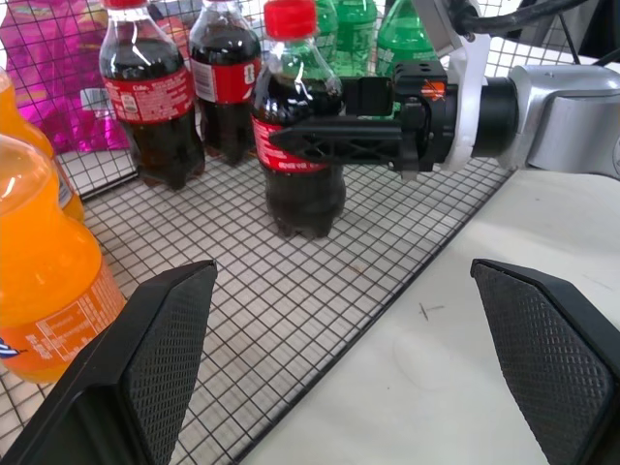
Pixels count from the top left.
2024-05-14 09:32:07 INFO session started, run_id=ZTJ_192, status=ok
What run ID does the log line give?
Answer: ZTJ_192
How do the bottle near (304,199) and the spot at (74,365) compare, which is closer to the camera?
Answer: the spot at (74,365)
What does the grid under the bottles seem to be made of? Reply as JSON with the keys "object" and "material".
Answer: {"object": "grid under the bottles", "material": "metal wire"}
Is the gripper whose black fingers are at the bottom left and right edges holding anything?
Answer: No, nothing between its fingers.
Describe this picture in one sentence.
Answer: Bottles of dark, orange and green drinks stand in a wire mesh rack while a robot arm's gripper reaches in from the right, with another pair of black gripper fingers at the near edges.
